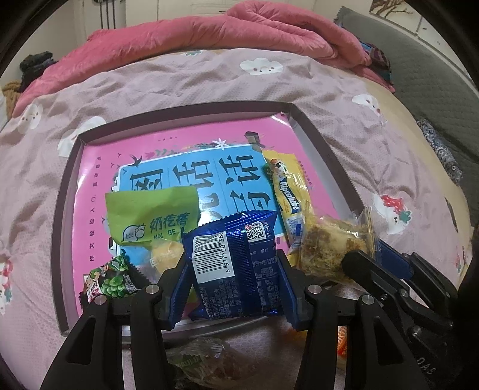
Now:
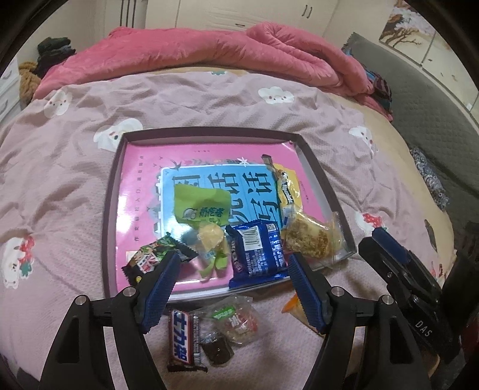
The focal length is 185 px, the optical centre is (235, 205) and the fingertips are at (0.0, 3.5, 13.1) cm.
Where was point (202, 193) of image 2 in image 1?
[150, 198]
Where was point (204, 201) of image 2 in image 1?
[153, 209]
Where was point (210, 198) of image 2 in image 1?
[163, 203]
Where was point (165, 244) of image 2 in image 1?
[115, 267]
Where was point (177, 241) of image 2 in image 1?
[129, 262]
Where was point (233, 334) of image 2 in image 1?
[205, 383]
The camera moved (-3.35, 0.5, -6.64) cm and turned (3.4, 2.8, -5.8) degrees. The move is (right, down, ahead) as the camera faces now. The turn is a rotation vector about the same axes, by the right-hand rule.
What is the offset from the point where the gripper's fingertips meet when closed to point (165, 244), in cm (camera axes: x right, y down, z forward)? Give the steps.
In image 1: (115, 267)
Lens distortion: too large to triangulate
Depth by eye ≈ 17.3 cm
Right of the camera ≈ -7.1 cm
Down from the camera ≈ 3.8 cm
Offset = (right, down, depth) - fingertips = (-7.1, 3.8, 17.3) - (0.0, 3.5, 13.1) = (-7.1, 0.3, 4.2) cm
Between the fingers? no
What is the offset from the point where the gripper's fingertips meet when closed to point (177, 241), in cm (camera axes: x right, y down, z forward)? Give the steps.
In image 1: (129, 262)
Lens distortion: too large to triangulate
Depth by eye ≈ 17.8 cm
Right of the camera ≈ -5.9 cm
Down from the camera ≈ 3.6 cm
Offset = (right, down, depth) - fingertips = (-5.9, 3.6, 17.8) - (0.0, 3.5, 13.1) = (-5.9, 0.1, 4.7) cm
Between the fingers? no
